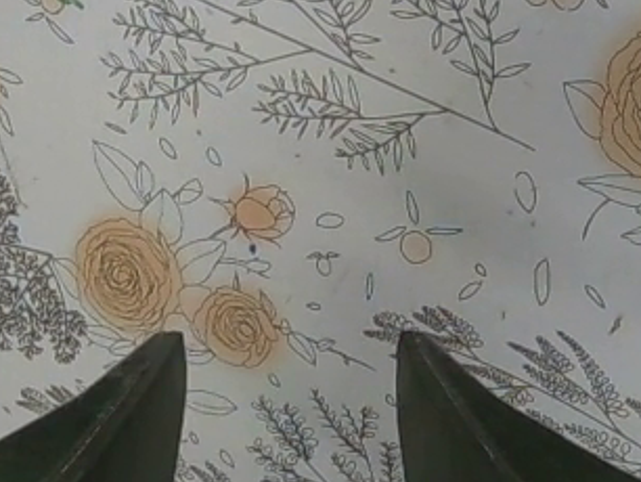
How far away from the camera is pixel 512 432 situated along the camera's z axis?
0.096m

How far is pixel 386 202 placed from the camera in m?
0.229

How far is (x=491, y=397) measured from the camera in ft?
0.362

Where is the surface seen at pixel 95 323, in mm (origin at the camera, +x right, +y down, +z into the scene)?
(-77, 28, 277)

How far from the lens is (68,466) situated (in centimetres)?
8.5

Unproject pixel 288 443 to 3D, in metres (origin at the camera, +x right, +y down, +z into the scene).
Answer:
(-0.011, 0.065, 0.264)

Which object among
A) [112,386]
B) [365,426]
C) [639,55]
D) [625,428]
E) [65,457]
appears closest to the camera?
[65,457]

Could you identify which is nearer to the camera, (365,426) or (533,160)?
(533,160)

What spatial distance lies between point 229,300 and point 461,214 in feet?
0.258

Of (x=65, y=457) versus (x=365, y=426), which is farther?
(x=365, y=426)

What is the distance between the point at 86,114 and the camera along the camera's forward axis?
0.836 ft

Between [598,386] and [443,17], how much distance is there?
0.106 meters

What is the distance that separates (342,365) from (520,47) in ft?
0.345

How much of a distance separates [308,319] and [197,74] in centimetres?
7.9

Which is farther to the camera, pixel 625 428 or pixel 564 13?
pixel 625 428

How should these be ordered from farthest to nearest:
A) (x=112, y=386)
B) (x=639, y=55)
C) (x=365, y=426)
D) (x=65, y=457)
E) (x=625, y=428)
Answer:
(x=365, y=426)
(x=625, y=428)
(x=639, y=55)
(x=112, y=386)
(x=65, y=457)

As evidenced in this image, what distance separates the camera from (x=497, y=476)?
0.271ft

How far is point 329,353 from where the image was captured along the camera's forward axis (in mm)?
249

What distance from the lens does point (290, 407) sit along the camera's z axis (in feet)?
0.852

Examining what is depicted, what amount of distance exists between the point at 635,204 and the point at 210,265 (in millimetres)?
124

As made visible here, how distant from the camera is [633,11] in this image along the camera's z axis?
0.635 feet

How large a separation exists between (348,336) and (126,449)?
0.150m

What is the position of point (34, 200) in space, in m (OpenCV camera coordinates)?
(-0.096, -0.014, 0.272)
